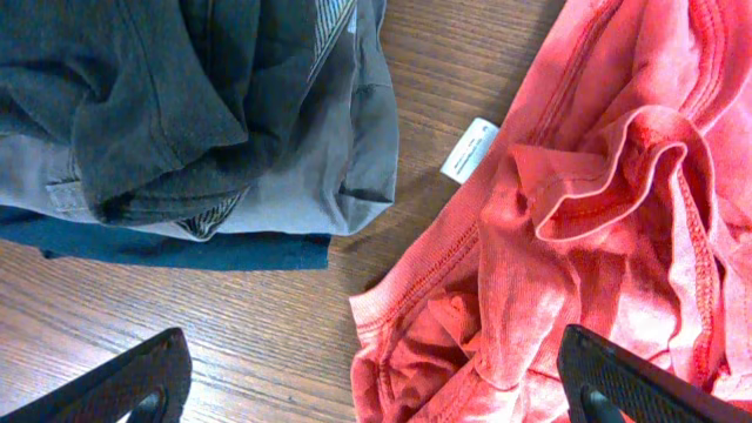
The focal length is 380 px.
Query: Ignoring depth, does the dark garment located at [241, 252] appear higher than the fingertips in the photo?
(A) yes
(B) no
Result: (A) yes
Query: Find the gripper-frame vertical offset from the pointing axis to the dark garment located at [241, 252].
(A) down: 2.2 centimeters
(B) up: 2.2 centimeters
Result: (A) down: 2.2 centimeters
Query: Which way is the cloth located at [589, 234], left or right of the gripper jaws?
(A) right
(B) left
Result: (A) right
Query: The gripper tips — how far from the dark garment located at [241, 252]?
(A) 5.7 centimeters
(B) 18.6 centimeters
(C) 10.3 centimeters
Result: (C) 10.3 centimeters
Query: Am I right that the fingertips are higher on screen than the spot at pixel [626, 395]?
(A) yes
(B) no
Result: (A) yes
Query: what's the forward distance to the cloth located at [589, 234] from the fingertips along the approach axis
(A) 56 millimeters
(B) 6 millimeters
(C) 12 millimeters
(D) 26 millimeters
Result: (A) 56 millimeters
